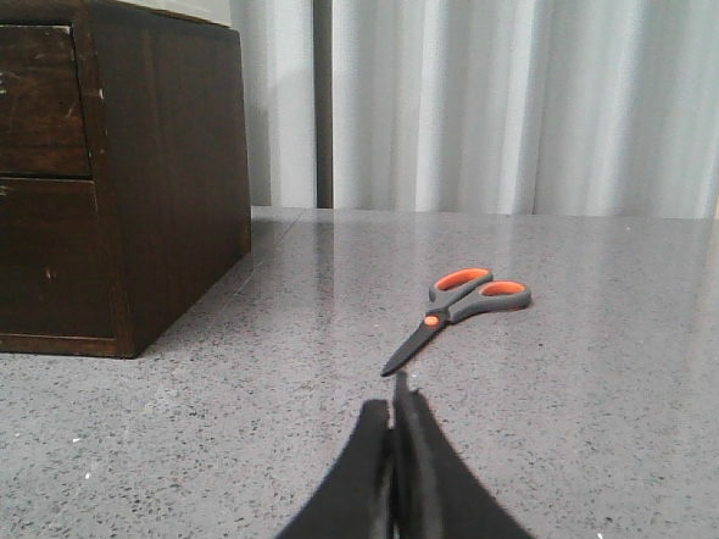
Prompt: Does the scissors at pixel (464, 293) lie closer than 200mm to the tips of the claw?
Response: No

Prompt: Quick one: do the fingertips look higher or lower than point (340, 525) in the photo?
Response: Higher

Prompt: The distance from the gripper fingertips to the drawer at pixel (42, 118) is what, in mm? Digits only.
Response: 313

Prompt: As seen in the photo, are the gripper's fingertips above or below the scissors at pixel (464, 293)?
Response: Below

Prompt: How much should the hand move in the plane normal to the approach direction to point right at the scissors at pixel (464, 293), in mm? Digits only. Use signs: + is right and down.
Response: [59, 114]

